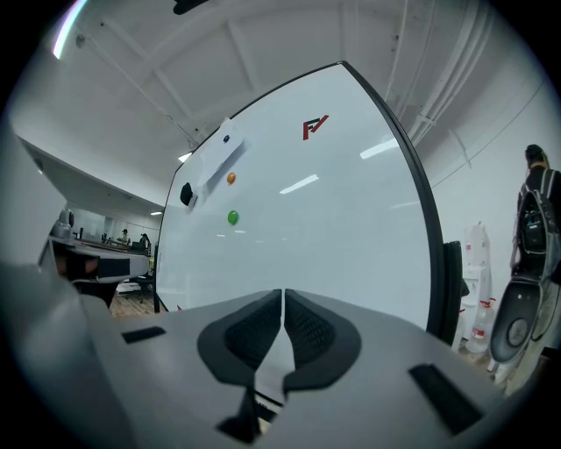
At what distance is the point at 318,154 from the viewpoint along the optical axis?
216 mm

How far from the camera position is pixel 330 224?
0.181 meters

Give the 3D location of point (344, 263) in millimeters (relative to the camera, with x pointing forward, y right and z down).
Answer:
(160, 80, 52)

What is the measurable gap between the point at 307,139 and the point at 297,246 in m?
0.208

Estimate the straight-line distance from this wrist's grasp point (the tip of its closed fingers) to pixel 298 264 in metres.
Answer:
0.092

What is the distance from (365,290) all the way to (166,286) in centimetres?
81.9

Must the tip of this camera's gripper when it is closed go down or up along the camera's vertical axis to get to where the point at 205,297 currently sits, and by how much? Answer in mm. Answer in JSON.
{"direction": "down", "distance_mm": 146}

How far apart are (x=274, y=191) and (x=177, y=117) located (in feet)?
12.127

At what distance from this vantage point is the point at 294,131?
263 millimetres

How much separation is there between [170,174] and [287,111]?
452.6 centimetres

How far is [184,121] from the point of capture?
6.987 ft

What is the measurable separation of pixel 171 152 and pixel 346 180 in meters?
4.531

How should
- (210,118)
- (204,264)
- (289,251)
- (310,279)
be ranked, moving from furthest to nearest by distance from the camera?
(210,118) → (204,264) → (289,251) → (310,279)

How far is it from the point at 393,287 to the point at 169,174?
4822 mm

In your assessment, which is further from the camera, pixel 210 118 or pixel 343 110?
pixel 210 118

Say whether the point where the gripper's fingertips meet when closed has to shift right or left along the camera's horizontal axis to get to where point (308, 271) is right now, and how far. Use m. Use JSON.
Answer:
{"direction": "right", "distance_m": 0.044}

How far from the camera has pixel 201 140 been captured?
9.020ft

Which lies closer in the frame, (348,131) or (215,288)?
(348,131)

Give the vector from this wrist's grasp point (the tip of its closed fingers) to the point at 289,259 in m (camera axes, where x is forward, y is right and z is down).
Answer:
(0.095, 0.018, 0.002)

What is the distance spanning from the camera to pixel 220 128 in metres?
0.497

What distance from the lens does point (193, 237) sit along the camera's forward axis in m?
0.397

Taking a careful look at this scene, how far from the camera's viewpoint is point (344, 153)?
19.2 cm

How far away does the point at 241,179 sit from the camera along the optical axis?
31.7 cm

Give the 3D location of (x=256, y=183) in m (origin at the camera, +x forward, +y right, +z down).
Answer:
(0.282, -0.058, -0.088)

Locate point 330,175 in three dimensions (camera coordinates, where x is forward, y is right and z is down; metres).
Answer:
(0.197, 0.075, -0.076)

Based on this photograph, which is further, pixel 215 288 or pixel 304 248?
pixel 215 288

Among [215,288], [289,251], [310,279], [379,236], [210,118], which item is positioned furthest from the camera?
[210,118]
